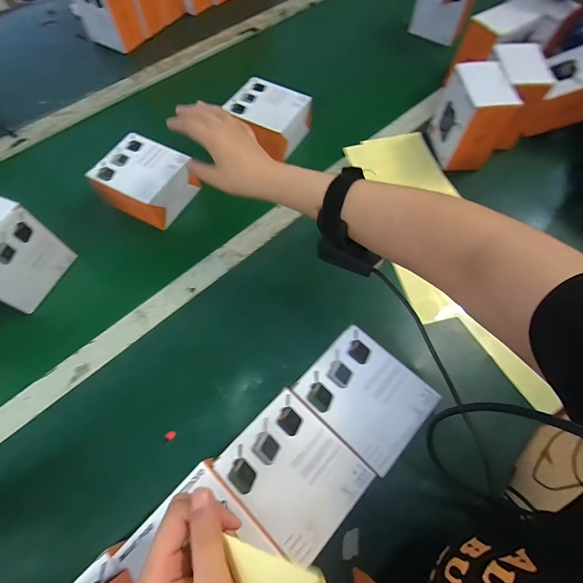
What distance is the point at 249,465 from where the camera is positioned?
0.300 meters

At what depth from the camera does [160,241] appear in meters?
0.581

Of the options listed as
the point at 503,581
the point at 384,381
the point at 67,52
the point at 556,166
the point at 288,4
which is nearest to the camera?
the point at 503,581

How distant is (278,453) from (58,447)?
0.816 ft

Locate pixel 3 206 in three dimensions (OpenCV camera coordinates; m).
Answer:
(-0.330, -0.098, 0.378)

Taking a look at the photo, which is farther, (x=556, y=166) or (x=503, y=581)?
(x=556, y=166)

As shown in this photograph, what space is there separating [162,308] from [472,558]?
0.393 metres

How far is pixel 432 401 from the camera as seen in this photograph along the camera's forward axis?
0.325m

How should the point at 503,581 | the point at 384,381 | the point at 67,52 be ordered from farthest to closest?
the point at 67,52 > the point at 384,381 > the point at 503,581

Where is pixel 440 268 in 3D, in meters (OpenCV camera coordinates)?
(0.125, -0.020, 0.276)

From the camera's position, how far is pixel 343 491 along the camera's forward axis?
0.290m

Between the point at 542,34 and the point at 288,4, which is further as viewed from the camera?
the point at 288,4

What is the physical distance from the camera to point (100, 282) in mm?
540

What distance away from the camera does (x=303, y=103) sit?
0.529 m

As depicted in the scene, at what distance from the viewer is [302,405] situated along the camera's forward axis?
32.2cm

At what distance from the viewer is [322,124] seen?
1.057 meters

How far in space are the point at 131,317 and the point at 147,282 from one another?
16.8 cm

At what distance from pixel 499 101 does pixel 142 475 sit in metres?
0.627

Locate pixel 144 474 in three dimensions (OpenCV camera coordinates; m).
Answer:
(-0.157, 0.195, 0.352)

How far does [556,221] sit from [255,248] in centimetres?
50.5

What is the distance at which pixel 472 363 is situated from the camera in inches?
15.98

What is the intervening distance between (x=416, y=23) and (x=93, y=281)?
810 millimetres
